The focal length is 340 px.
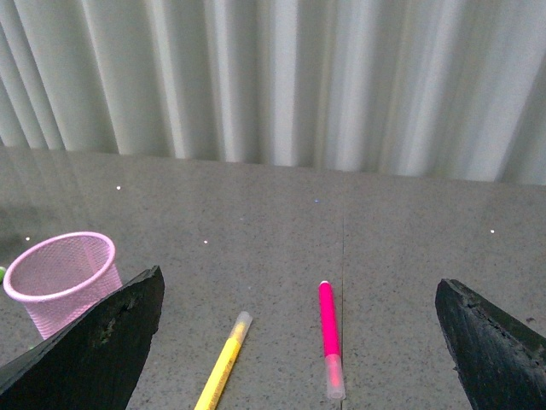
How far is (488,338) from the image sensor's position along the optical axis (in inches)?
3.08

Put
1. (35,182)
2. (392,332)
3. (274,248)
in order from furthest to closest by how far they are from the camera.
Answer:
(35,182) → (274,248) → (392,332)

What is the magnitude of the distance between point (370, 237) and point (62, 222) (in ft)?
1.55

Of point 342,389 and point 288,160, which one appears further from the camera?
point 288,160

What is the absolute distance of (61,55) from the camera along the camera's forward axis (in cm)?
66.0

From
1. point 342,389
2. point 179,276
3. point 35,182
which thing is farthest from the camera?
point 35,182

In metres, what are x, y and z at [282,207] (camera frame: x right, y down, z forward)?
(0.016, -0.002, 0.560)

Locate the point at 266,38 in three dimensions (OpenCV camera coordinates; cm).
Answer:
(-1.2, -30.7, 60.8)

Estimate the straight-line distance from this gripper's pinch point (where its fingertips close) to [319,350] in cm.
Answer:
26.2

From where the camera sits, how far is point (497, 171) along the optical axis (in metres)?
0.62

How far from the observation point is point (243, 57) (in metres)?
0.62

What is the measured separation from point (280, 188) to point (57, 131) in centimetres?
53.5

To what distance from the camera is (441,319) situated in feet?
0.32

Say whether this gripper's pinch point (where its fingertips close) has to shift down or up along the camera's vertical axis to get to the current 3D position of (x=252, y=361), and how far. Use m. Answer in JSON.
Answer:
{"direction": "down", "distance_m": 0.123}

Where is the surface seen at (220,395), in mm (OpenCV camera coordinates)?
(-46, 162, 294)

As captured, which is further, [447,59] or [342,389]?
[447,59]

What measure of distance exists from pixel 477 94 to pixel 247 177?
1.427 feet

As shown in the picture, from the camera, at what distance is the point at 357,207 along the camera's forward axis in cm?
56.0

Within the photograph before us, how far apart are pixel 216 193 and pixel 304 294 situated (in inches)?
10.88

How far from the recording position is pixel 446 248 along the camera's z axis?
46.8 cm

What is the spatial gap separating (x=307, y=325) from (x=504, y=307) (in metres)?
0.23

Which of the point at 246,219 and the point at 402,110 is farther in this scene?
the point at 402,110

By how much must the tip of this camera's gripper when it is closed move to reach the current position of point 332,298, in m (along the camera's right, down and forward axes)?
(0.059, 0.079, 0.286)

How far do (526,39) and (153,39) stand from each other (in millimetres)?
630

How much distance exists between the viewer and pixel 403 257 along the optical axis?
1.483 feet

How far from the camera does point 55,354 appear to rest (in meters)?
0.07

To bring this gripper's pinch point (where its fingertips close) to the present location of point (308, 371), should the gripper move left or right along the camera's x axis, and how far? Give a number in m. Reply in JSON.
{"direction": "right", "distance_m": 0.025}
